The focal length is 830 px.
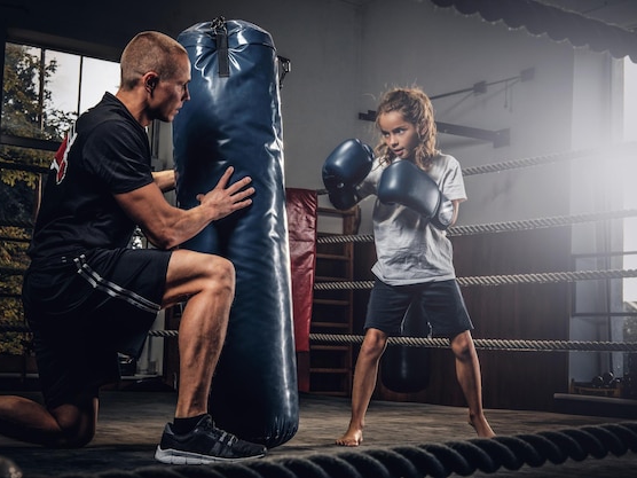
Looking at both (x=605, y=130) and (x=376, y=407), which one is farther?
(x=605, y=130)

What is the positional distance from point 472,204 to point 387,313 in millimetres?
3223

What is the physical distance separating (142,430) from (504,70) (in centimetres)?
389

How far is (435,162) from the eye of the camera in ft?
8.44

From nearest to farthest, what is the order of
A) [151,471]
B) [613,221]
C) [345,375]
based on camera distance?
[151,471], [613,221], [345,375]

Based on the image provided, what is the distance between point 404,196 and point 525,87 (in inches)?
128

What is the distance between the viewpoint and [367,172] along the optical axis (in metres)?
2.52

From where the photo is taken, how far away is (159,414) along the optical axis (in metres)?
2.90

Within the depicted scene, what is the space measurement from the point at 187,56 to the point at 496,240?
381 centimetres

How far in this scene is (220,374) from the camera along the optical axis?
179cm

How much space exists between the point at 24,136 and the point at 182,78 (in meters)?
3.64

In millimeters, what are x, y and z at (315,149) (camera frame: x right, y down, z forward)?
(-22, -681, 6305)

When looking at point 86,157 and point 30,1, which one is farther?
point 30,1

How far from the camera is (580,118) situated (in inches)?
194

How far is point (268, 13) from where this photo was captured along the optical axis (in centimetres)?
613

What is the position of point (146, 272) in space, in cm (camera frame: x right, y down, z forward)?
(-36, 7, 172)

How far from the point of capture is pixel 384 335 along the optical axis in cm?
243

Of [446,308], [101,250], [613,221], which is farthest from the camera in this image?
[613,221]

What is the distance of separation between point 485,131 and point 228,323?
12.8ft

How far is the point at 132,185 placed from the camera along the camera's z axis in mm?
1716

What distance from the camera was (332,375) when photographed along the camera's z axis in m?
6.23

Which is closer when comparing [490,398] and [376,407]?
[376,407]

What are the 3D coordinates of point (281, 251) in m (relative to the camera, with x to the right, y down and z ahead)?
(-0.08, 0.03, 1.88)
